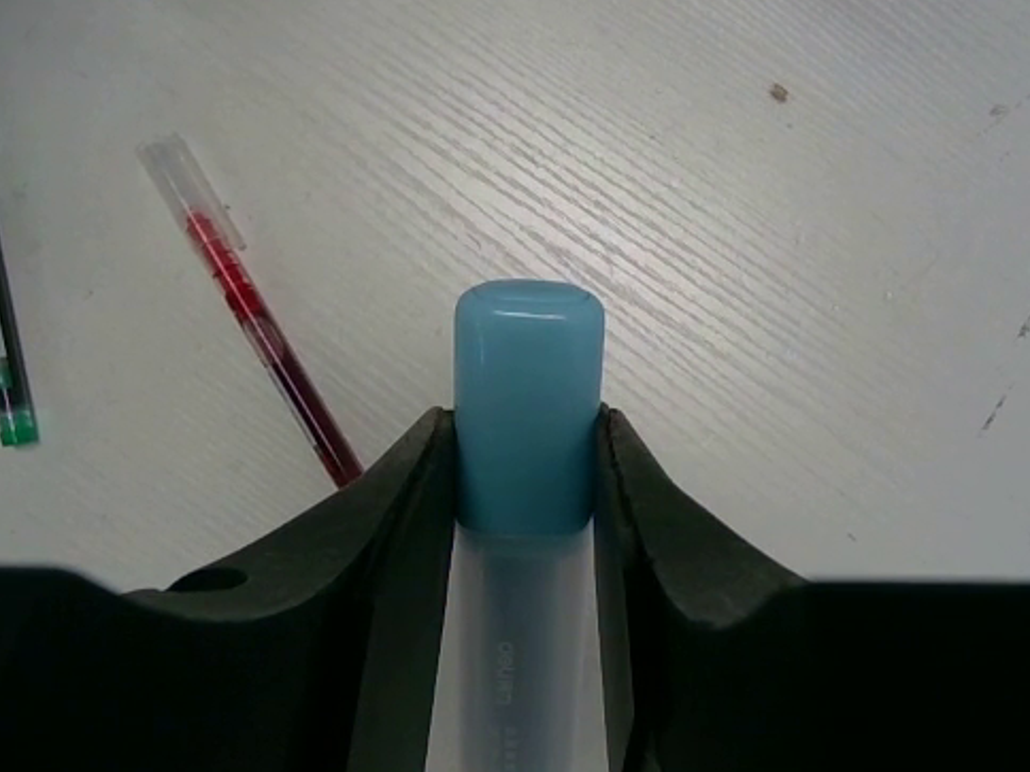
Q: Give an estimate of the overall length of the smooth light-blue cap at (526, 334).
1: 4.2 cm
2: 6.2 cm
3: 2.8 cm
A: 1
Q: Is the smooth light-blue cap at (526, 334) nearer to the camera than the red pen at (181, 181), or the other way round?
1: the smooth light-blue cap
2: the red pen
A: 1
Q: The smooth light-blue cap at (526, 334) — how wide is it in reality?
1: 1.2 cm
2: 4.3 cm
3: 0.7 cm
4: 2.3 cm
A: 4
